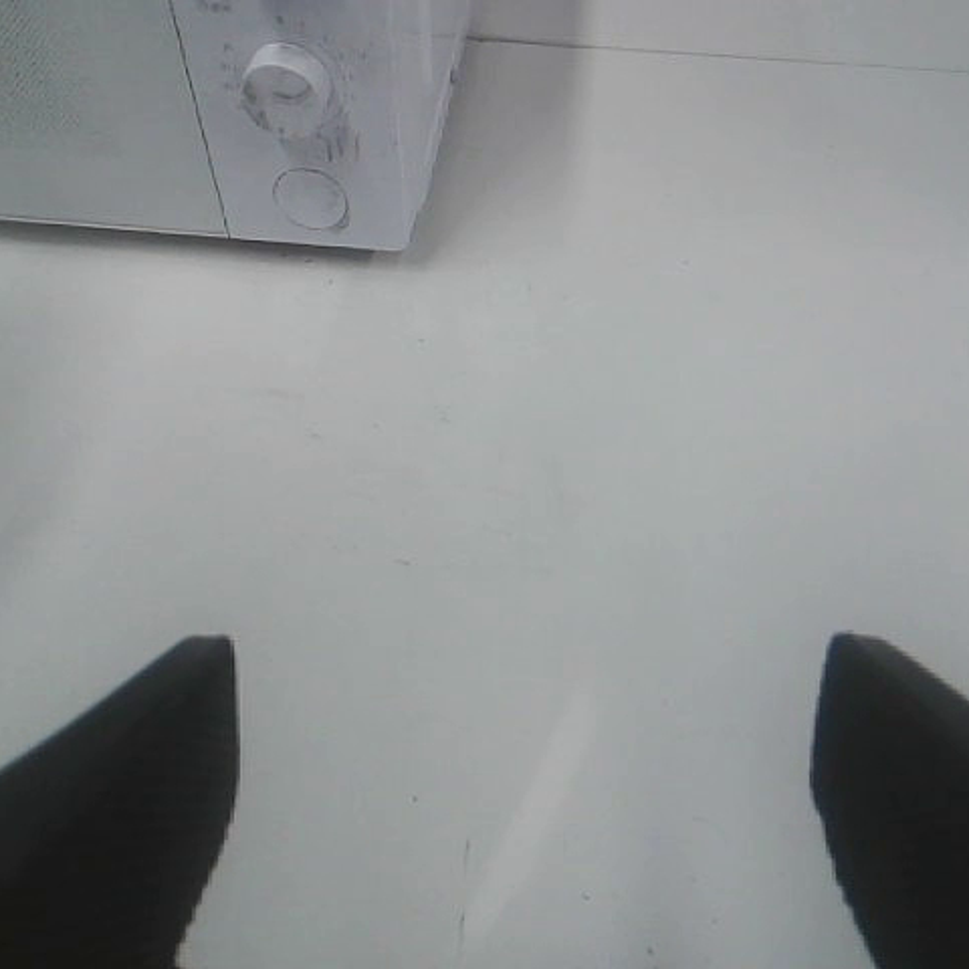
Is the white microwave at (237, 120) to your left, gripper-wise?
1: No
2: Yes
2: Yes
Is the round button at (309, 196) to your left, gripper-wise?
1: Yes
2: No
1: Yes
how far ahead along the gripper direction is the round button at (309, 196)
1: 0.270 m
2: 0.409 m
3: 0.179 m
2: 0.409 m
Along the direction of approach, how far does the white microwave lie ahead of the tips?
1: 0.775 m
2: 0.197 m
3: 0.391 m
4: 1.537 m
3: 0.391 m
